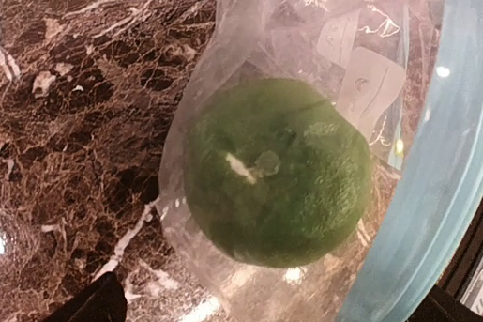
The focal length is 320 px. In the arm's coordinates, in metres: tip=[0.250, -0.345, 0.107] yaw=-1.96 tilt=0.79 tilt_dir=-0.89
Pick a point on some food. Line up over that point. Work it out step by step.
Food: pixel (277, 169)
Going straight down, the gripper lands at: (188, 252)
Error right in the image ≈ 0.005 m
Error up in the image ≈ 0.040 m
Image right, in the arm's axes = (cos(yaw), sin(yaw)) = (cos(-1.96), sin(-1.96)) = (-0.379, -0.925)
Image up, in the arm's axes = (-sin(yaw), cos(yaw)) = (0.925, -0.379)
Move = error right * image right + error up * image up = 0.005 * (-0.379, -0.925) + 0.040 * (0.925, -0.379) = (0.035, -0.020) m
New position = tip + move = (0.250, -0.345) + (0.035, -0.020) = (0.285, -0.365) m
Length of the move = sqrt(0.035^2 + (-0.020)^2) = 0.040 m
Already lined up (within 0.02 m)? 0.040 >= 0.02, so no
